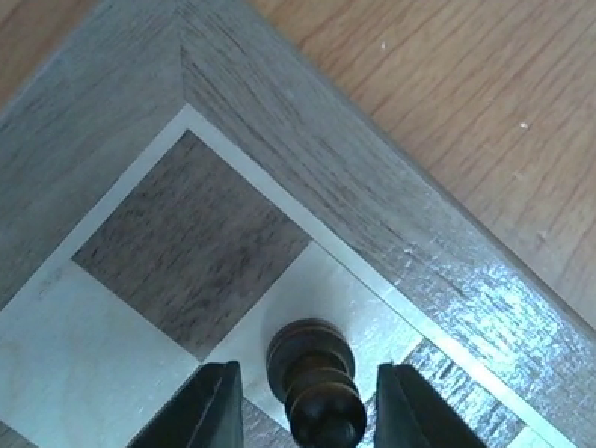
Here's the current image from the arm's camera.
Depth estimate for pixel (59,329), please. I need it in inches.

I'd say 4.1 inches.

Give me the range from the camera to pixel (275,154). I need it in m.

That's 0.104 meters.

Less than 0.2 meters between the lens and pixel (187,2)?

Yes.

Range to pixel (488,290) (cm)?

11.4 centimeters.

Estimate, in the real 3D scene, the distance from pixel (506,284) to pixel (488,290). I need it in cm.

Looks like 0.4 centimeters.

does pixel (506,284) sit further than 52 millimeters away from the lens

Yes.

